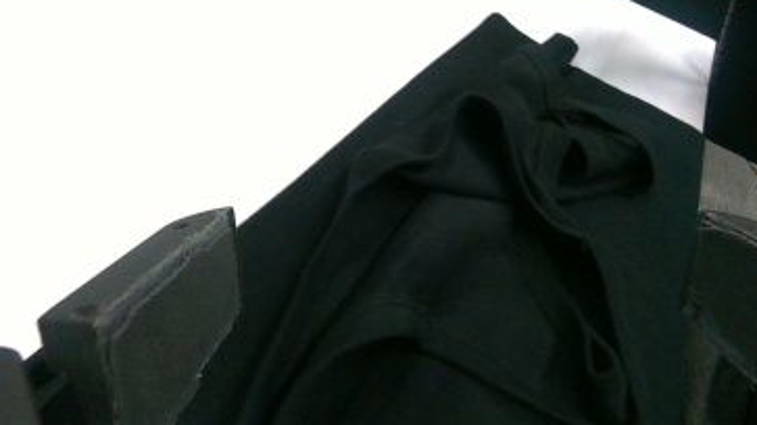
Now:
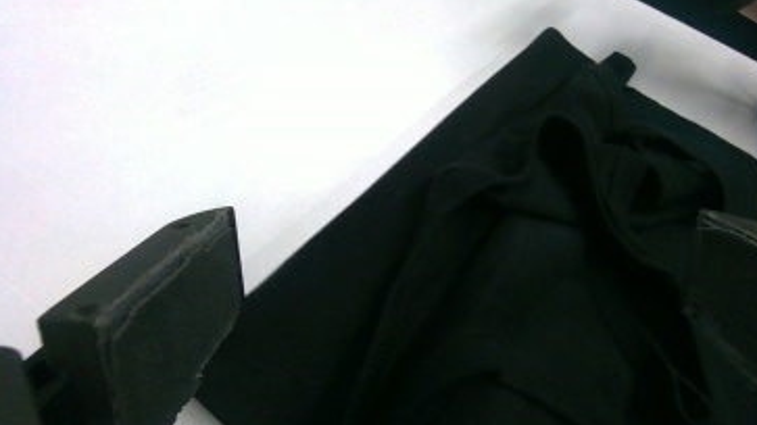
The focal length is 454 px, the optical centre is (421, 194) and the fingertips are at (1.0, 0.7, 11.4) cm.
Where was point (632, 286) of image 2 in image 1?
[558, 255]
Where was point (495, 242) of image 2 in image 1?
[414, 219]
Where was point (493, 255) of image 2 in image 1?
[410, 230]
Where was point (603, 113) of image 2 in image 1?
[536, 92]
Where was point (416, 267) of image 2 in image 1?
[335, 246]
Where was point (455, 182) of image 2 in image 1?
[369, 163]
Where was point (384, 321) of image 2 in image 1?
[298, 296]
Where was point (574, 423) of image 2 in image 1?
[492, 384]
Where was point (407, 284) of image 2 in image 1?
[326, 261]
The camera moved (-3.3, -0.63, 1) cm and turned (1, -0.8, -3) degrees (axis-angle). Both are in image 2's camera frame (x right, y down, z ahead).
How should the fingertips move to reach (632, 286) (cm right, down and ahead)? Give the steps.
Match in image 1: (558, 255)
Lens distortion: small
With the camera's turn undone = (558, 255) rotated by (-1, 0.8, 3) degrees = (562, 271)
Parallax in x = 562 − 632 = -70 px
Pixels from centre = 562 − 421 = 141 px
Depth = (focal length × move right − pixels from centre × move ahead) ÷ parallax = (454 × (-3.3) − 141 × 1) ÷ (-70) = (-1498.2 − 141) ÷ (-70) = -1639.2 ÷ (-70) = 23.4 cm
Right of the camera = (x − centre x) × depth ÷ focal length = (632 − 421) × 23.4 ÷ 454 = 10.9 cm
Down from the camera = (y − centre y) × depth ÷ focal length = (286 − 194) × 23.4 ÷ 454 = 4.7 cm
From the fingertips = (right, down, depth) − fingertips = (10.9, 4.7, 23.4) − (1.0, 0.7, 11.4) = (9.9, 4.0, 12.0) cm
Between the fingers? no
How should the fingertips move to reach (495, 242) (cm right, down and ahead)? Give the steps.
Match in image 1: (414, 219)
Lens distortion: small
With the camera's turn undone = (414, 219) rotated by (-1, 0.8, 3) degrees = (419, 227)
Parallax in x = 419 − 495 = -76 px
Pixels from centre = 419 − 421 = -2 px
Depth = (focal length × move right − pixels from centre × move ahead) ÷ parallax = (454 × (-3.3) − (-2) × 1) ÷ (-76) = (-1498.2 − (-2)) ÷ (-76) = -1496.2 ÷ (-76) = 19.7 cm
Right of the camera = (x − centre x) × depth ÷ focal length = (495 − 421) × 19.7 ÷ 454 = 3.2 cm
Down from the camera = (y − centre y) × depth ÷ focal length = (242 − 194) × 19.7 ÷ 454 = 2.1 cm
From the fingertips = (right, down, depth) − fingertips = (3.2, 2.1, 19.7) − (1.0, 0.7, 11.4) = (2.2, 1.4, 8.3) cm
Between the fingers? no
